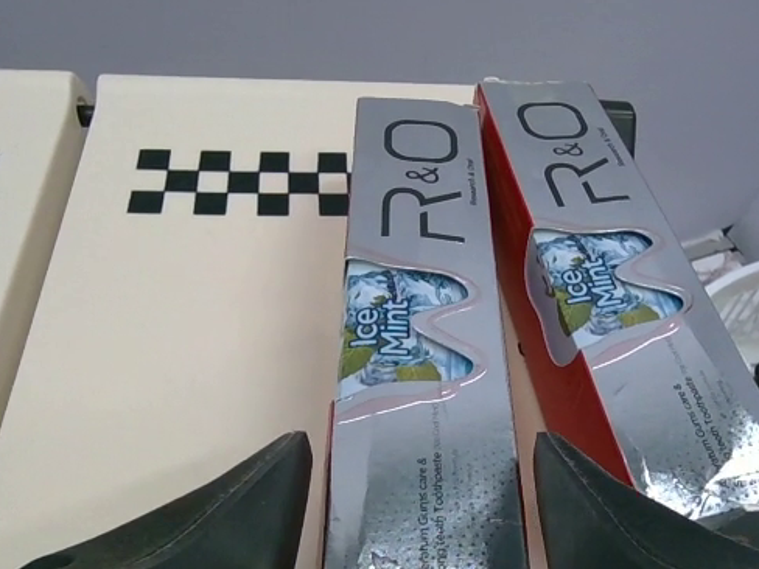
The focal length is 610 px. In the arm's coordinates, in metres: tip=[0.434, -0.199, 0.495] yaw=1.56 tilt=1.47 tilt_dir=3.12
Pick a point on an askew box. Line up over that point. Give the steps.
Askew box: at (425, 546)
Where the gripper would land: (415, 444)
Offset right in the image: about 0.002 m
Offset up in the image: about -0.027 m
Image right, in the arm's axes = (cos(yaw), sin(yaw)) = (cos(1.56), sin(1.56)) = (0.011, 1.000)
Image up, in the arm's axes = (-sin(yaw), cos(yaw)) = (-1.000, 0.011)
Move = offset right * image right + offset up * image up = 0.002 * (0.011, 1.000) + (-0.027) * (-1.000, 0.011) = (0.027, 0.002) m
Target = tip + move = (0.434, -0.199) + (0.027, 0.002) = (0.461, -0.197) m
Distance to move = sqrt(0.027^2 + 0.002^2) = 0.027 m
Lined up before moving (within 0.02 m)? 0.027 >= 0.02, so no
